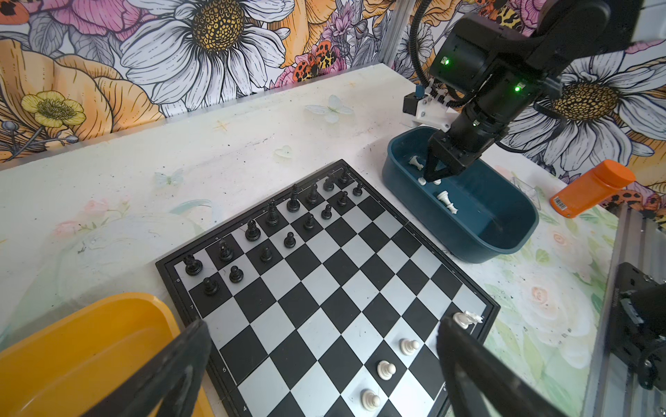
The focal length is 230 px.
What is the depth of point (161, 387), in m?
0.062
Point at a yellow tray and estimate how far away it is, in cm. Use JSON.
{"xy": [66, 367], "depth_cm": 21.5}
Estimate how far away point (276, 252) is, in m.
0.311
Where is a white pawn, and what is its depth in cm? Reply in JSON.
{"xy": [385, 368], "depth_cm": 25.0}
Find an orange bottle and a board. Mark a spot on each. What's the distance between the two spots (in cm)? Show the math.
Orange bottle: at (600, 188), depth ≈ 42.9 cm
Board: at (320, 310), depth ≈ 27.9 cm
Gap across the image ≈ 53.1 cm
Depth gap = 42.9 - 27.9 = 15.0 cm
Total distance = √(gap across the image² + depth gap²) = √(53.1² + 15.0²) = 55.2 cm
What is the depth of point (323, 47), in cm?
63.2
